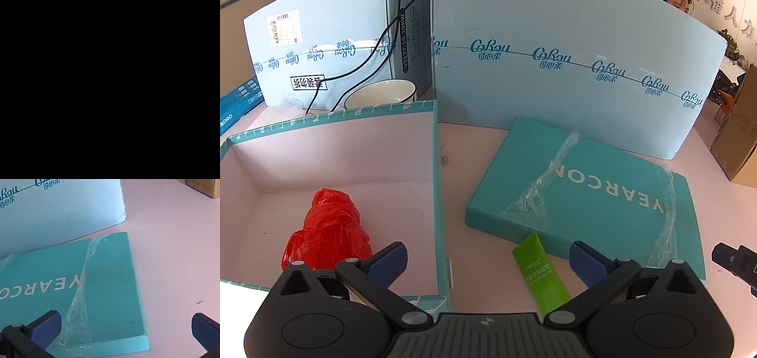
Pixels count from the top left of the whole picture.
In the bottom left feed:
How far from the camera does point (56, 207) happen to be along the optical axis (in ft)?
1.180

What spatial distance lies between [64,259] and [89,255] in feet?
0.139

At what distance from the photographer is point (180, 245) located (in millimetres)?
340

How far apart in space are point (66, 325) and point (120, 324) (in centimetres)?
6.2

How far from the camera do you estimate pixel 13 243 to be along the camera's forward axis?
1.229 ft

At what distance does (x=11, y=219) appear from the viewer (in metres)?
0.345

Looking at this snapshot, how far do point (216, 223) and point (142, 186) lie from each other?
0.260 meters

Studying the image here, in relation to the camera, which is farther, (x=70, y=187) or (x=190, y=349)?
(x=70, y=187)

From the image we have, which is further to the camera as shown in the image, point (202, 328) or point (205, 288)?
point (205, 288)

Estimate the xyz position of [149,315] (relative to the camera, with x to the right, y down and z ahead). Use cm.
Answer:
(4.8, 5.9, 25.5)

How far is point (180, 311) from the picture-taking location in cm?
24.9

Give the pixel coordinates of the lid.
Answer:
(56,290)

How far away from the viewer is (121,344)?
0.686 ft

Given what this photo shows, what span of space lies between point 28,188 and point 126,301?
249mm

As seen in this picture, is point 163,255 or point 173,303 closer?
point 173,303

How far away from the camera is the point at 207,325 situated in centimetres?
10.2

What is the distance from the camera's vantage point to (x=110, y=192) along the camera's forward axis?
1.225ft

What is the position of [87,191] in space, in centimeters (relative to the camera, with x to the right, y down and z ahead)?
(-4.3, -13.8, 35.9)
